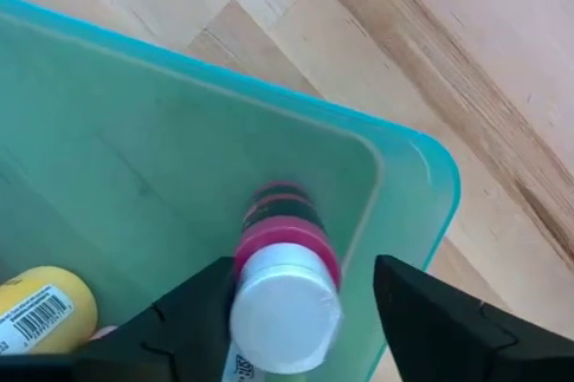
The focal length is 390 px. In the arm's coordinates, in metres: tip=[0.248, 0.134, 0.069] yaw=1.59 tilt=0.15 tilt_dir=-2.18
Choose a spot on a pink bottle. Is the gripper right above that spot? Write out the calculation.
Pink bottle: at (282, 295)
Where the gripper would land: (314, 274)
Offset right in the picture ≈ -0.007 m
Offset up in the picture ≈ 0.003 m
Picture right, in the arm's axes = (cos(yaw), sin(yaw)) = (cos(1.59), sin(1.59)) = (-0.019, 1.000)
Picture up, in the arm's axes = (-sin(yaw), cos(yaw)) = (-1.000, -0.019)
Move = offset right × picture right + offset up × picture up = -0.007 × (-0.019, 1.000) + 0.003 × (-1.000, -0.019) = (-0.003, -0.007) m
New position = tip + move = (0.248, 0.134) + (-0.003, -0.007) = (0.245, 0.127) m
Length of the move = √((-0.003)² + (-0.007)²) = 0.008 m
Lined up (within 0.02 m)? 0.008 < 0.02, so yes
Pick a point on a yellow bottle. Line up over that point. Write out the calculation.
Yellow bottle: at (13, 313)
Where the gripper would land: (314, 274)
Offset right in the picture ≈ -0.123 m
Offset up in the picture ≈ -0.038 m
Picture right, in the arm's axes = (cos(yaw), sin(yaw)) = (cos(1.59), sin(1.59)) = (-0.019, 1.000)
Picture up, in the arm's axes = (-sin(yaw), cos(yaw)) = (-1.000, -0.019)
Move = offset right × picture right + offset up × picture up = -0.123 × (-0.019, 1.000) + (-0.038) × (-1.000, -0.019) = (0.040, -0.122) m
New position = tip + move = (0.248, 0.134) + (0.040, -0.122) = (0.288, 0.012) m
Length of the move = √(0.040² + (-0.122)²) = 0.128 m
Lined up already (within 0.02 m)? 0.128 ≥ 0.02, so no
